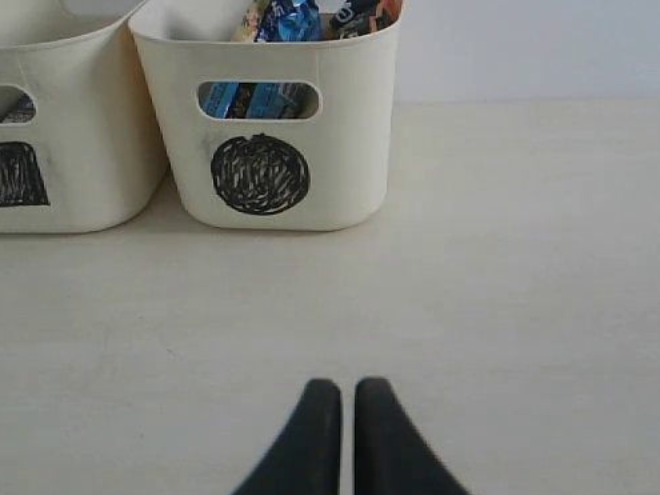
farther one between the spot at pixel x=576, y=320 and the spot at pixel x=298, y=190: the spot at pixel x=298, y=190
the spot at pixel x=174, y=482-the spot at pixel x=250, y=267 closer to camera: the spot at pixel x=174, y=482
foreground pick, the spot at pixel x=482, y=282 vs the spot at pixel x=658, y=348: the spot at pixel x=658, y=348
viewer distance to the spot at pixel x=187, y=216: 507 mm
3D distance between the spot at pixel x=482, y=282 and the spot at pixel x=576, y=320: 64 mm
